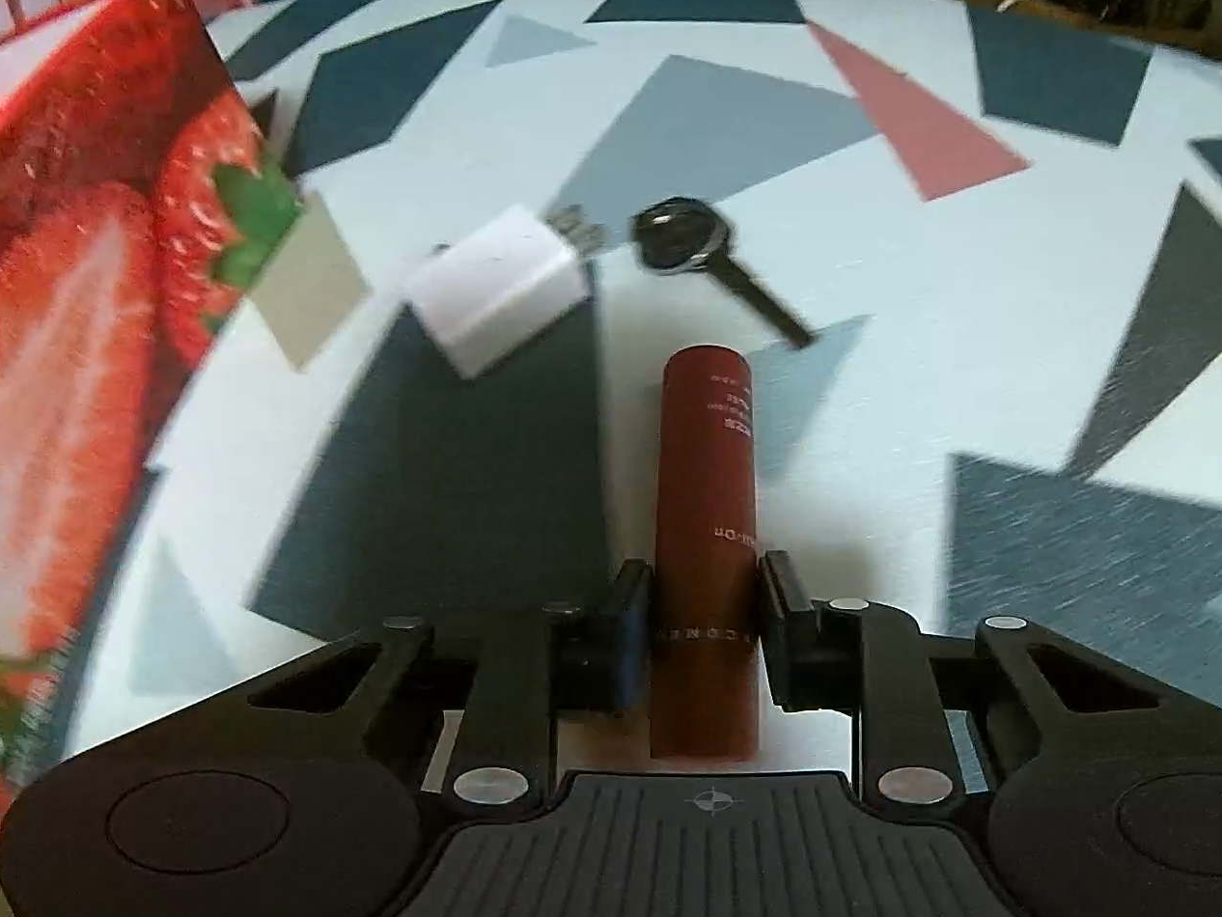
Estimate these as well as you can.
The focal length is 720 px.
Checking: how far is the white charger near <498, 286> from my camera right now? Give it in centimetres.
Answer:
20.3 centimetres
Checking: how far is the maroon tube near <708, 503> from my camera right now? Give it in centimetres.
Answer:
13.9 centimetres
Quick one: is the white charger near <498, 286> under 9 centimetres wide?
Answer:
yep
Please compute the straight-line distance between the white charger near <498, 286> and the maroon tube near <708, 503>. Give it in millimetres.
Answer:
103 millimetres
